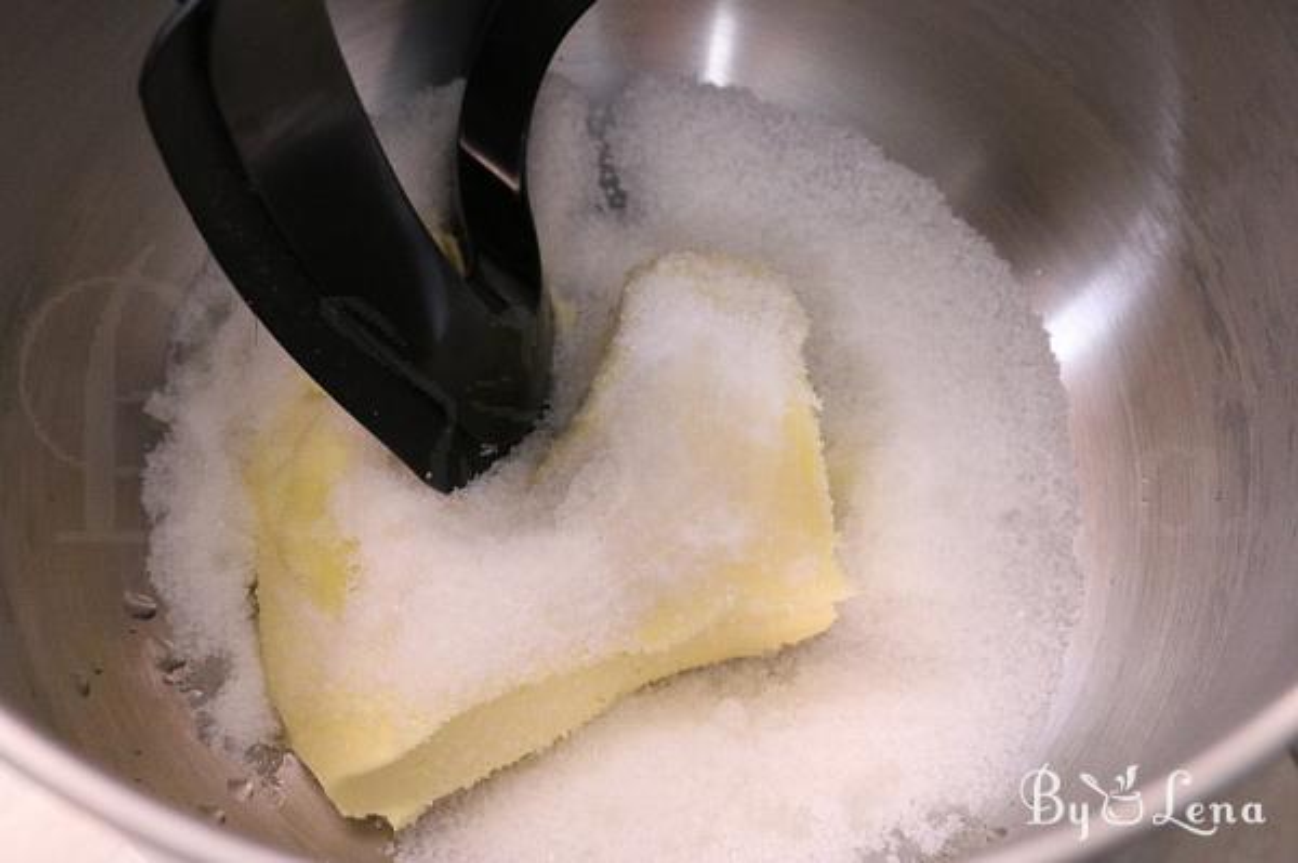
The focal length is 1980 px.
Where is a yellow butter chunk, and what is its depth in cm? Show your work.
Pixel: (565, 550)
Edges: (275, 701), (812, 403)
Span in pixels = √((812 − 275)² + (701 − 403)²) = 614 px
True span ≈ 9.5 cm
Distance = focal length × true span ÷ span in pixels = 1980 × 9.5 ÷ 614 = 30.6 cm
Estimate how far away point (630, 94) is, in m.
0.37
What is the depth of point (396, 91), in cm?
36.3
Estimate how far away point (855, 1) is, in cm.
36.6
